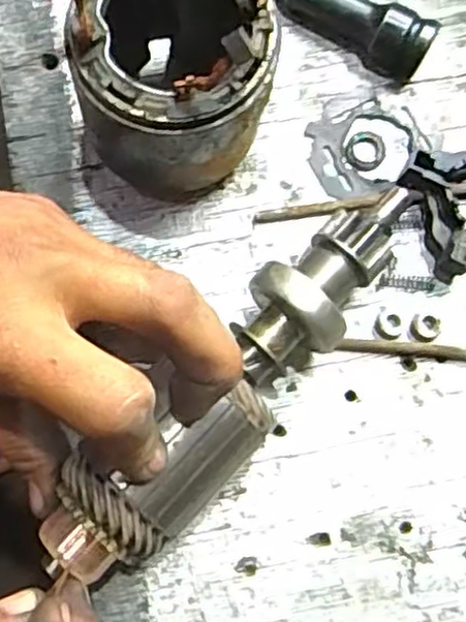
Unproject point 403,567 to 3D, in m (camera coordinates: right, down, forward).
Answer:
(0.066, 0.100, 0.292)

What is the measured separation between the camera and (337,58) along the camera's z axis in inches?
13.03

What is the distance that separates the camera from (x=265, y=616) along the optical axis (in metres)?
0.285

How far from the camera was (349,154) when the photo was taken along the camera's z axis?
32.1cm

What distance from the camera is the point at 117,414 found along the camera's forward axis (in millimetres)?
195

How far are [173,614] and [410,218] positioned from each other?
0.622 ft

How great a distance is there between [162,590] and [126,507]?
2.36 inches

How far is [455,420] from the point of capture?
0.998ft

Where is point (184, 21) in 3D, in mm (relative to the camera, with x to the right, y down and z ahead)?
(-20, -120, 295)

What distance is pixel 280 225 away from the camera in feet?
1.026

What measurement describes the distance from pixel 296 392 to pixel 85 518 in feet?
0.333

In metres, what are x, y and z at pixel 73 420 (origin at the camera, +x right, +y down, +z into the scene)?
(-0.044, 0.030, 0.197)

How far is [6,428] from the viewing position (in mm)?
251

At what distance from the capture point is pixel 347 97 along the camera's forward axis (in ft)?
1.073

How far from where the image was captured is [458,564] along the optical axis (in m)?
0.294
